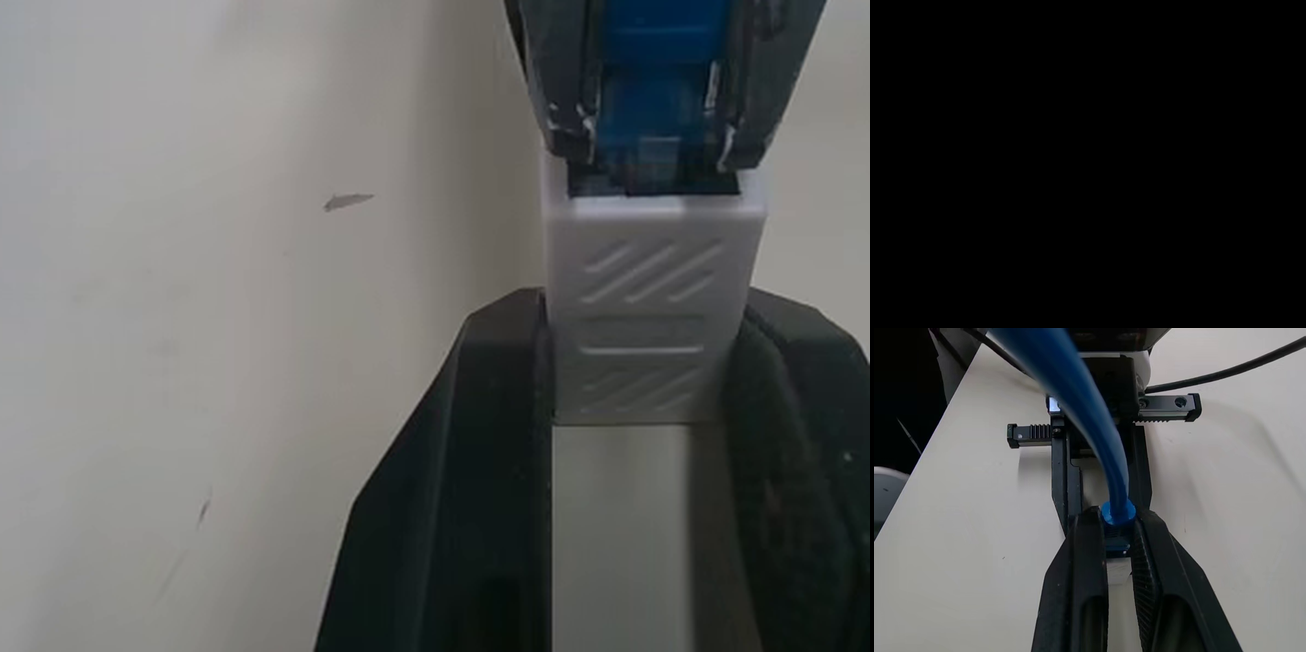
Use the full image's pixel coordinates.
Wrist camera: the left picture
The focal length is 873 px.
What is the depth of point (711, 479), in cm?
10.1
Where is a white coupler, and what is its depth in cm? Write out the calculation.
Position in the image: (647, 285)
Edges: (546, 292), (746, 292)
Size in pixels = 746 - 546 = 200 px
True size ~ 1.8 cm
Depth = focal length * true size / size in pixels = 873 * 1.8 / 200 = 7.9 cm
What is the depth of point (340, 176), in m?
0.146
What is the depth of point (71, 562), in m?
0.103
